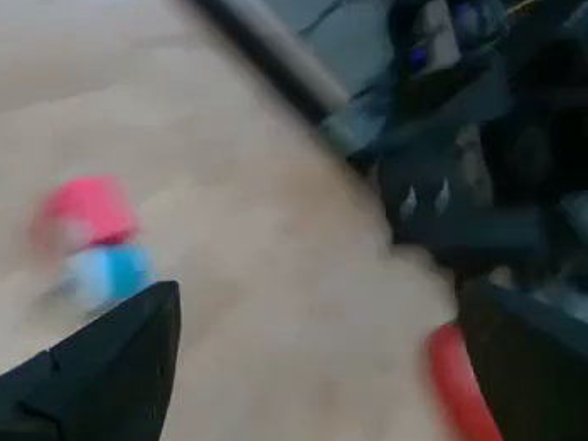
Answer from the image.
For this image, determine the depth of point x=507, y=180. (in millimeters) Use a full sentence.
Point x=507, y=180 sits 274 millimeters from the camera.
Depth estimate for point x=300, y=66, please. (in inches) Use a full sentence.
In camera coordinates, point x=300, y=66 has a depth of 26.5 inches.
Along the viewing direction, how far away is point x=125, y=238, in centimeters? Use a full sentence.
Looking through the camera, point x=125, y=238 is about 29.8 centimeters away.
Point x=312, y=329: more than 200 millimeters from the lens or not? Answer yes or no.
Yes
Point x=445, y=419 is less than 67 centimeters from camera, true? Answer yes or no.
Yes
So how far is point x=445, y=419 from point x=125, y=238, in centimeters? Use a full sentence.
As the crow flies, point x=445, y=419 to point x=125, y=238 is 29.9 centimeters.
